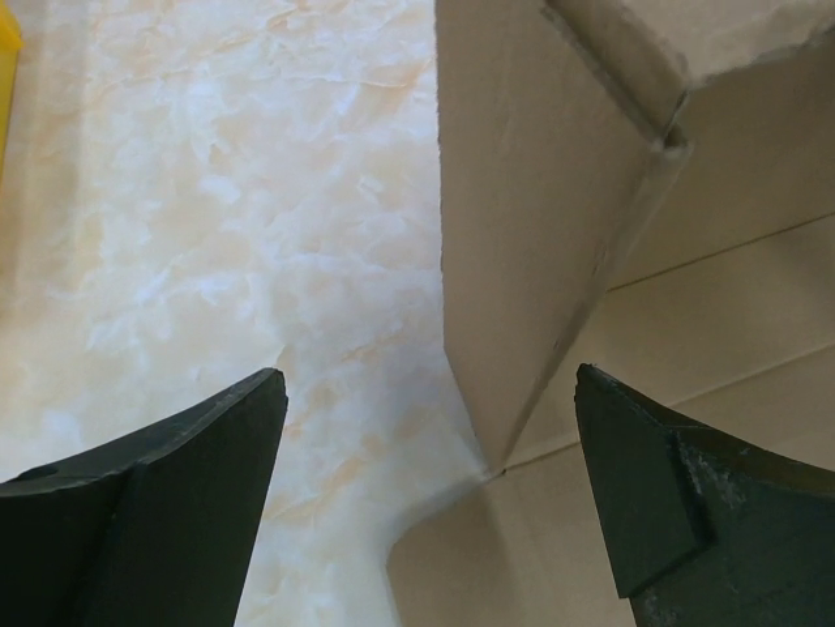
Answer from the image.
Q1. how far to the cardboard located at (639, 146) from the fingertips
A) 4.2 inches
B) 7.0 inches
A1. A)

